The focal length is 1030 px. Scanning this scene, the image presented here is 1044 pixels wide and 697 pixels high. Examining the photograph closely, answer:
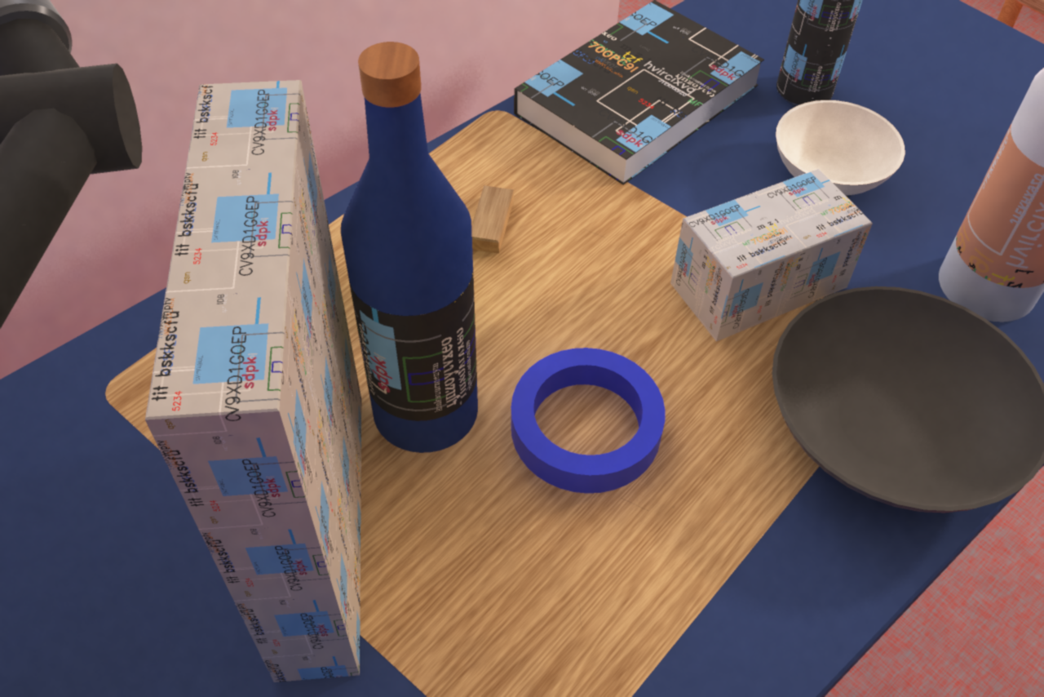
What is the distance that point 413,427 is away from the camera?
0.696 metres

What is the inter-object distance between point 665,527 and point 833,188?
0.969 feet

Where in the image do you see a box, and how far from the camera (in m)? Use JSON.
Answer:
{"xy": [767, 253], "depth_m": 0.742}

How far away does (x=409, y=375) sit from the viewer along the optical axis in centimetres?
64.9

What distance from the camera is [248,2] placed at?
1058 millimetres

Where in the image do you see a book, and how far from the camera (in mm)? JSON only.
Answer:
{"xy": [637, 90], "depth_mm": 923}

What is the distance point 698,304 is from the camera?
0.789 m

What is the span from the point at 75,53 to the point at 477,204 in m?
0.419

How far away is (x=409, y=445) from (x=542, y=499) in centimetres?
10.0

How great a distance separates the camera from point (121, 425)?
73.2cm

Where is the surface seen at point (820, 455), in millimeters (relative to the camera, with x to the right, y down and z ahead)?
(204, 73, 703)

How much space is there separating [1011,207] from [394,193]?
448 millimetres

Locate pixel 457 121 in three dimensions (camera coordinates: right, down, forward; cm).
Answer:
(-8.8, -30.9, 140.2)

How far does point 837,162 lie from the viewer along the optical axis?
0.907m

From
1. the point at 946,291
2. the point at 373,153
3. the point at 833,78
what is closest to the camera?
the point at 373,153

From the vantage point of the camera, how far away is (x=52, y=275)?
1.099m

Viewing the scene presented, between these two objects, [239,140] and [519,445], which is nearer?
[239,140]

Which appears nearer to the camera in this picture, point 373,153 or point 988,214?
point 373,153

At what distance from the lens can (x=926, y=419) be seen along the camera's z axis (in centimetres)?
73.9
